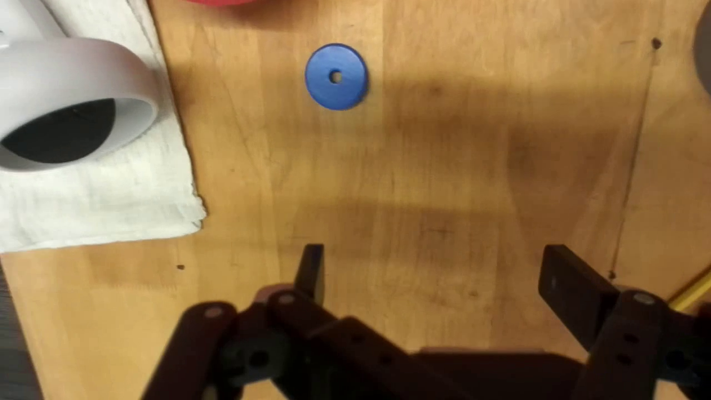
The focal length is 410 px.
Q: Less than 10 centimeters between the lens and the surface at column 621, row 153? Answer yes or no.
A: No
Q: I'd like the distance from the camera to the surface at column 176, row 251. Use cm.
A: 30.3 centimeters from the camera.
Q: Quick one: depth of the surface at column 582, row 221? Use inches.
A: Roughly 10.4 inches.
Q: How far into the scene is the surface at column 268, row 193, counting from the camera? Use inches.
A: Somewhere near 11.1 inches.
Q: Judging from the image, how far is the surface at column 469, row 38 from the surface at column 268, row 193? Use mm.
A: roughly 162 millimeters
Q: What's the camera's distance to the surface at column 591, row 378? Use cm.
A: The depth is 7.7 centimeters.
